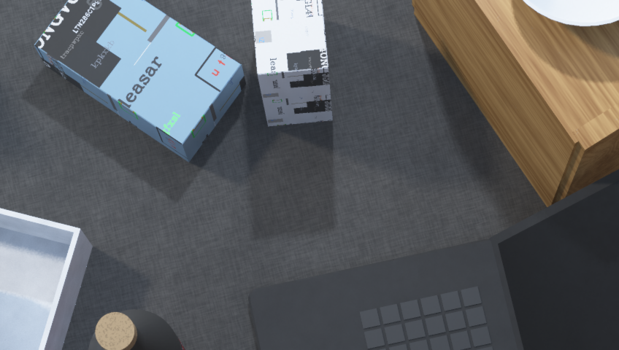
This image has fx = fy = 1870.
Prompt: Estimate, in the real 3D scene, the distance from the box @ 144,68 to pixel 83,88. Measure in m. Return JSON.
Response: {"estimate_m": 0.08}

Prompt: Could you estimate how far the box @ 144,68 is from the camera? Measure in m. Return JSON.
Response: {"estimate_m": 1.73}

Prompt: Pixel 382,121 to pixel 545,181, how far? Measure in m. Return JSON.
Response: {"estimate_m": 0.17}

